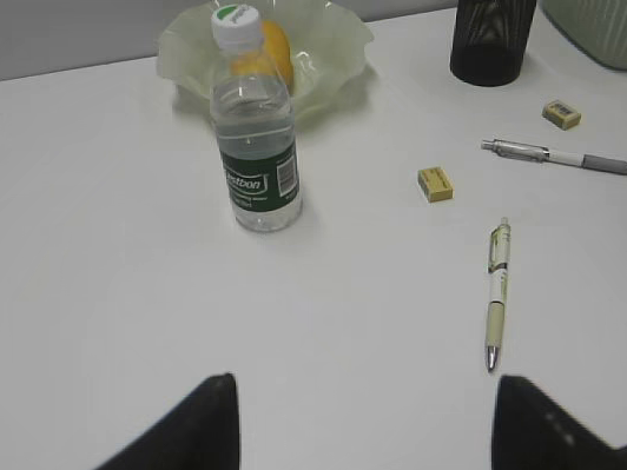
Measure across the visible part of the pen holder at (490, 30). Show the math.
Real size: about 7.2 cm
Opposite edges: (454, 36), (524, 45)
Size in the image = sqrt((524 - 454)^2 + (45 - 36)^2) = 71 px
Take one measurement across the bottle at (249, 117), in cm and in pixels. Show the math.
Real size: about 5.6 cm
Opposite edges: (215, 126), (292, 108)
Size in the image = sqrt((292 - 215)^2 + (126 - 108)^2) = 79 px
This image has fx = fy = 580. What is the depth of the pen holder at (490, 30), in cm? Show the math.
Depth = focal length * real size / size in the image = 580 * 7.2 / 71 = 58.8 cm
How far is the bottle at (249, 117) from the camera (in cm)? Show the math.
Depth = focal length * real size / size in the image = 580 * 5.6 / 79 = 41.1 cm
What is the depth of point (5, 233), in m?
0.479
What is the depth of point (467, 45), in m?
0.606
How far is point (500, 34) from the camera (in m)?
0.582
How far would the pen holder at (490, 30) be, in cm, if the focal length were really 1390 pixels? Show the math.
Depth = focal length * real size / size in the image = 1390 * 7.2 / 71 = 141.0 cm
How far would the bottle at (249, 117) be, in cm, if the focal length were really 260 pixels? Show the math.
Depth = focal length * real size / size in the image = 260 * 5.6 / 79 = 18.4 cm
